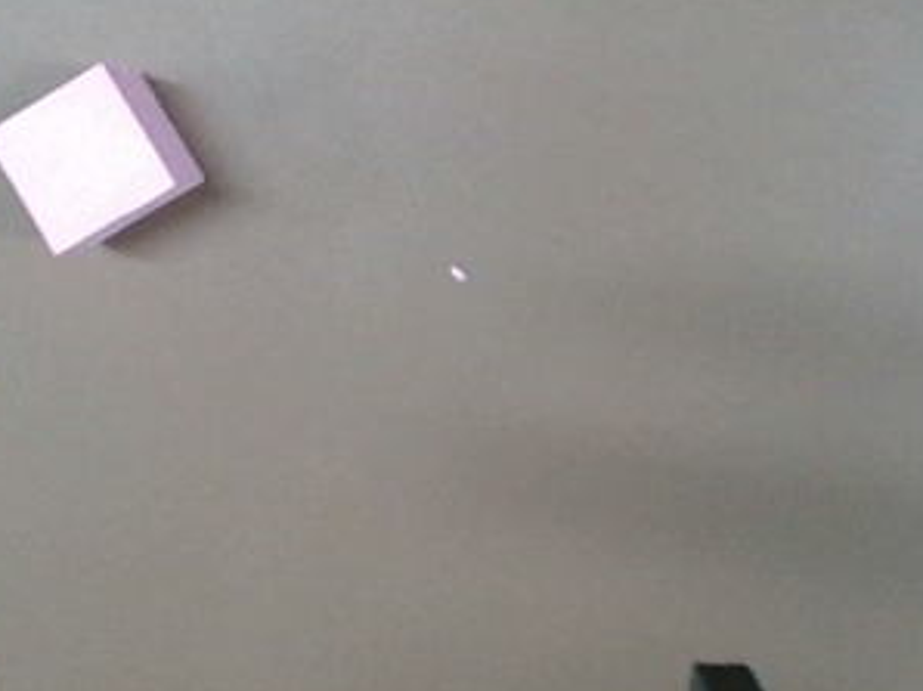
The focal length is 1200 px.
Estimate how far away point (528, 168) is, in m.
0.559
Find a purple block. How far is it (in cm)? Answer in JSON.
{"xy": [97, 162], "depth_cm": 50.4}
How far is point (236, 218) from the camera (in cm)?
56.8
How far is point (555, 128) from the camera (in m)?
0.556
